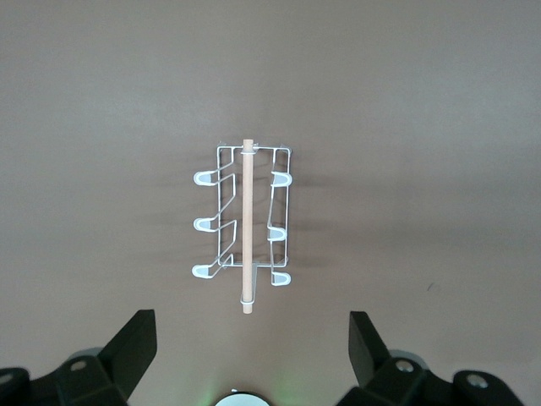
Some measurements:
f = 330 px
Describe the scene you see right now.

A white wire rack with rounded hook tips and a pale wooden rod along its middle sits on a plain grey-beige surface. Two black gripper fingers reach in from the lower corners, and part of a pale rounded object shows at the bottom edge between them.

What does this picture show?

It shows a white wire rack with hooks and a light wooden rod on a plain grey-beige surface, seen between a gripper's black fingers.

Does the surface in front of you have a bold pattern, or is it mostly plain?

It is mostly plain, with only soft shadows and a small dark mark on the right.

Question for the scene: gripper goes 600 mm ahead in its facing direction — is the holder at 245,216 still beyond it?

nope

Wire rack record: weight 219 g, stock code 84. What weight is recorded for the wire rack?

219 g

